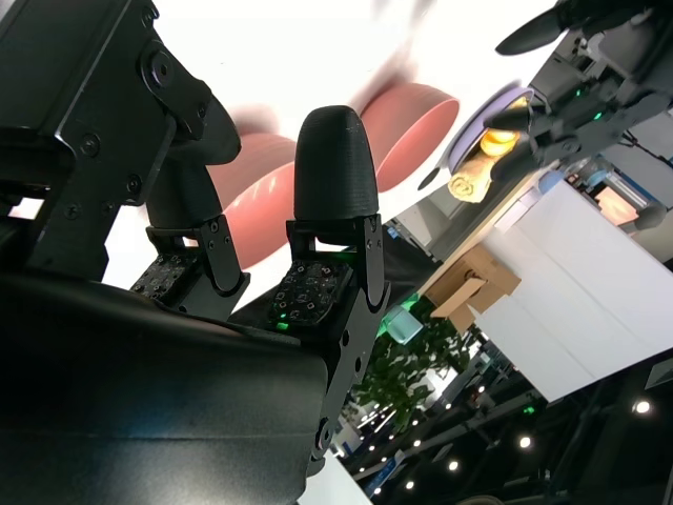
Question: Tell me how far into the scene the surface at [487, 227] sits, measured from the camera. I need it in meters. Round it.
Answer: 1.91

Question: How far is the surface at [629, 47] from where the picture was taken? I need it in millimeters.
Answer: 245

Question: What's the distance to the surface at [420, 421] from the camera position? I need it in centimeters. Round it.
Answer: 431

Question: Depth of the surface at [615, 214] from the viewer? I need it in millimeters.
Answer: 2065

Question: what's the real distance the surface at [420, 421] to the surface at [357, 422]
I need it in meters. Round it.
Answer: 0.68

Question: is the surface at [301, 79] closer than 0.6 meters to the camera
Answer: yes

